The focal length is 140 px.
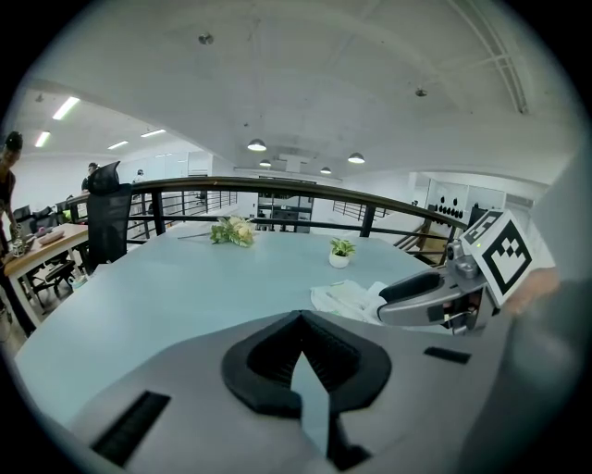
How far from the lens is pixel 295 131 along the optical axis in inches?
163.25

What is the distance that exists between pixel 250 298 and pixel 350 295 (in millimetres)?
189

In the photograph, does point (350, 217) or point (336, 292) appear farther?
point (350, 217)

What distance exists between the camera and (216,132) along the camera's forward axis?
124.65 inches

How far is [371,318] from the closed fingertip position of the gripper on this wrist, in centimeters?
13.5

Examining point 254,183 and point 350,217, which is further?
point 350,217

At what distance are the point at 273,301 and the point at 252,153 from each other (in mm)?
7027

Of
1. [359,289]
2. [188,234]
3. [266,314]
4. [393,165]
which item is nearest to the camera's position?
[266,314]

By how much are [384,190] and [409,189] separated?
997 millimetres

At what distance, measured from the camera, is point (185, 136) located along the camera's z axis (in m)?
2.159

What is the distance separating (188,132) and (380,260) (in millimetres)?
4094

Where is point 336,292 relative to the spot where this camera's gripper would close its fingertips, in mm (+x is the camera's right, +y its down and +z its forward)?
(62, 41, 134)

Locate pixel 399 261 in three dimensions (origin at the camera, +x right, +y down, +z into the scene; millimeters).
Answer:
(420, 87, 505)

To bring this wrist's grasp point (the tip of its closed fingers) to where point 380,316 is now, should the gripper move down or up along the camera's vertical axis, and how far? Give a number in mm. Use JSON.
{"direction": "down", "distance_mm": 35}

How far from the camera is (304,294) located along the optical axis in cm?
28.3

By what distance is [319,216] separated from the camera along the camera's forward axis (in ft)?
22.588

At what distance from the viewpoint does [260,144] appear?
10.505 feet

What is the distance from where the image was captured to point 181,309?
189 mm

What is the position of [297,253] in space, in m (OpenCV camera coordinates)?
(-0.002, 0.043, 0.478)

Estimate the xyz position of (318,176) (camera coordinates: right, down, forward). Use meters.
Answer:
(1.032, -3.238, 6.607)

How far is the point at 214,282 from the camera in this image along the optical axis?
276 mm

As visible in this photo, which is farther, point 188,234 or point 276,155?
point 276,155

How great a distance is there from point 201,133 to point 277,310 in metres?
4.408

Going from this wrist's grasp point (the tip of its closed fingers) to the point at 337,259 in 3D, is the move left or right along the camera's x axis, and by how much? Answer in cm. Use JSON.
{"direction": "right", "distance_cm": 10.5}

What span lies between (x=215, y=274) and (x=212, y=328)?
15.5 centimetres

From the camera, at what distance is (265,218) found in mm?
788

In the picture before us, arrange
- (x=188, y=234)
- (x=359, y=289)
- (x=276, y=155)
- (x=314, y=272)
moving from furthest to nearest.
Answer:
(x=276, y=155)
(x=188, y=234)
(x=314, y=272)
(x=359, y=289)
